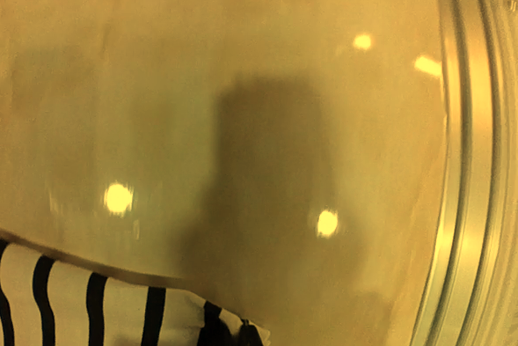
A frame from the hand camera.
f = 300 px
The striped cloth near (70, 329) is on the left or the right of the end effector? left
